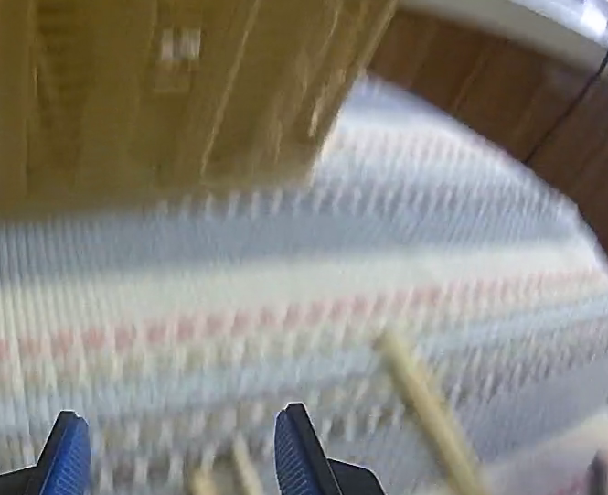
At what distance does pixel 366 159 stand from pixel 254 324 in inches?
6.40

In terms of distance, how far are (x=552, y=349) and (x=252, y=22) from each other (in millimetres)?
253

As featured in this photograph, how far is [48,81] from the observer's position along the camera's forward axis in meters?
0.184

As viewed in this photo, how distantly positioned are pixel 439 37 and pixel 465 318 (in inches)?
14.40

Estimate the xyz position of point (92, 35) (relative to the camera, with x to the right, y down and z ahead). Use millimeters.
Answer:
(-71, -76, 177)

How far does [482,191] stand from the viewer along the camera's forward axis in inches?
15.70

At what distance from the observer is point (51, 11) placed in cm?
16.2

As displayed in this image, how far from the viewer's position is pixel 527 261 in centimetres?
36.8

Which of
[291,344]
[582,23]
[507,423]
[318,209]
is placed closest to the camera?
[291,344]

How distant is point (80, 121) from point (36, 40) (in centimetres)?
4.3

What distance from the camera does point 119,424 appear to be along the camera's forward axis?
18.9 centimetres

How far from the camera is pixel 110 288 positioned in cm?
22.6

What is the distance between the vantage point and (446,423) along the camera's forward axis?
24.8 centimetres

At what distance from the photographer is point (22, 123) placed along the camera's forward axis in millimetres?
192

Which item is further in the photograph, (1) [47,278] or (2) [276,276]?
(2) [276,276]

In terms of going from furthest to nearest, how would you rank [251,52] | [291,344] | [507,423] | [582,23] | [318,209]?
[582,23], [318,209], [507,423], [291,344], [251,52]

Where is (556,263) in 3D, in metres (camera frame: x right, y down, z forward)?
(0.187, 0.009, 0.384)

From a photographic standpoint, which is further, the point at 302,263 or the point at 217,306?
the point at 302,263

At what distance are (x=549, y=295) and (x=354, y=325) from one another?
6.63 inches

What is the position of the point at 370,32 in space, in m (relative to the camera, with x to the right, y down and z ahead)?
(0.035, -0.101, 0.253)

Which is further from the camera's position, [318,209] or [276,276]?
[318,209]

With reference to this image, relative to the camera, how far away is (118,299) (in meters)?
0.224
